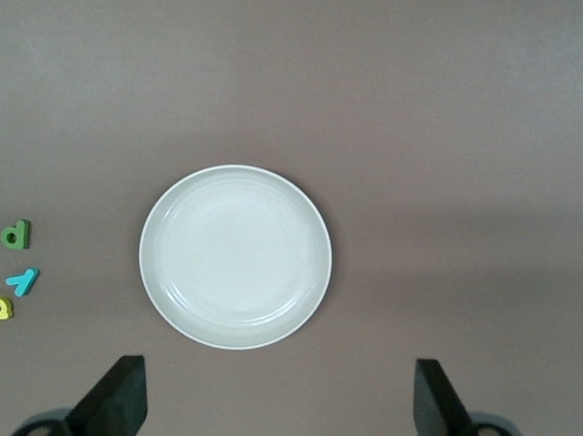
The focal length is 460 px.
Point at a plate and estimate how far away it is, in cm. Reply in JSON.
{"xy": [236, 251], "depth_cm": 49.1}
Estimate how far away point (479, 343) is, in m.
0.513
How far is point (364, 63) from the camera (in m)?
0.464
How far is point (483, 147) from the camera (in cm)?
48.0
